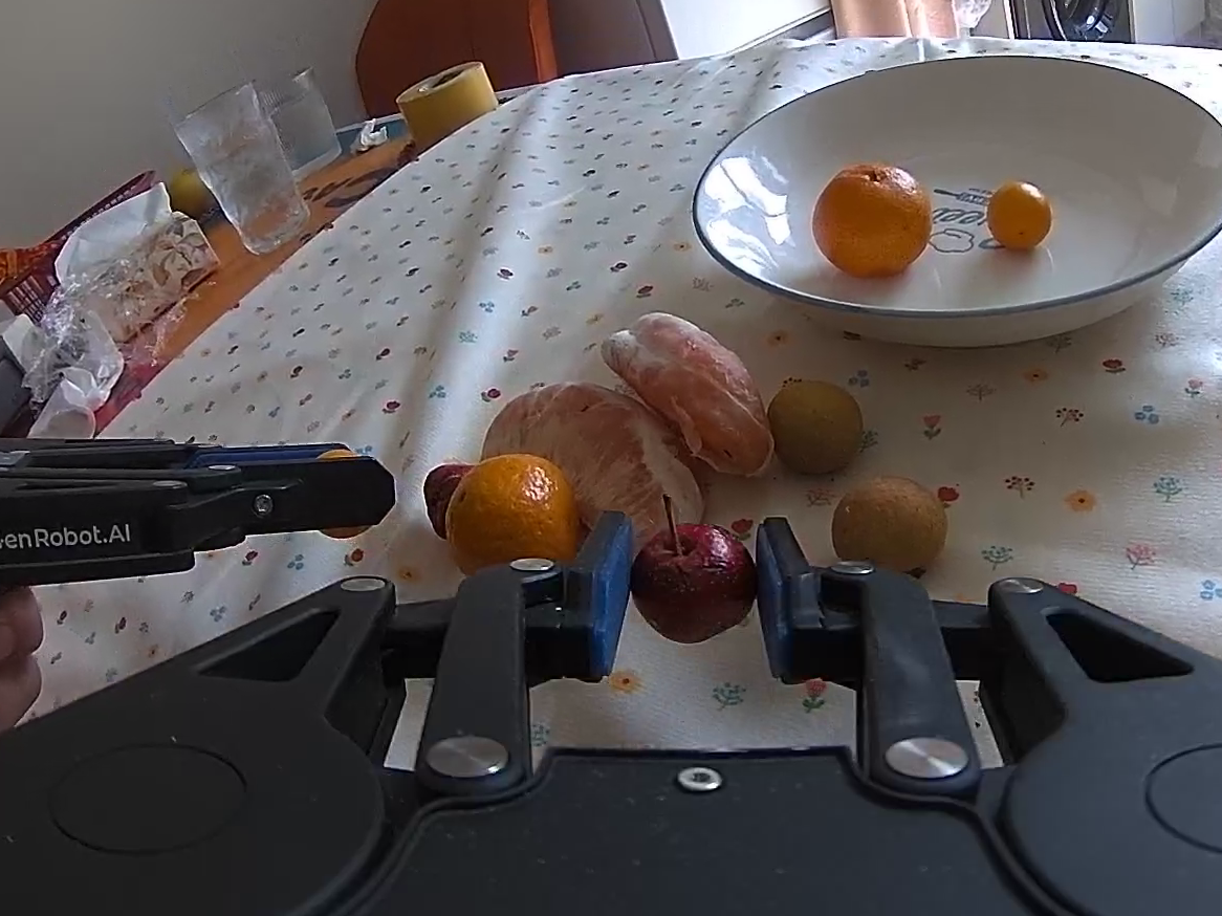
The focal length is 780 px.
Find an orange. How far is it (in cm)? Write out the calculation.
Pixel: (871, 221)
Opposite edges: (812, 220), (931, 220)
Size in pixels = 931 - 812 = 119 px
Real size ≈ 4.2 cm
Distance from the camera = focal length * real size / size in pixels = 780 * 4.2 / 119 = 27.5 cm
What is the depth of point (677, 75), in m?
0.57
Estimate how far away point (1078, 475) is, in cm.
18.9
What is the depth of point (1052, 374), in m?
0.22
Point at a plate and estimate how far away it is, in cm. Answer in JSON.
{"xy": [1138, 170], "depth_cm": 26.7}
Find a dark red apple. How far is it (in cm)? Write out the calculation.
Pixel: (690, 586)
Opposite edges: (638, 609), (749, 554)
Size in pixels = sqrt((749 - 638)^2 + (609 - 554)^2) = 124 px
Real size ≈ 2.0 cm
Distance from the camera = focal length * real size / size in pixels = 780 * 2.0 / 124 = 12.6 cm
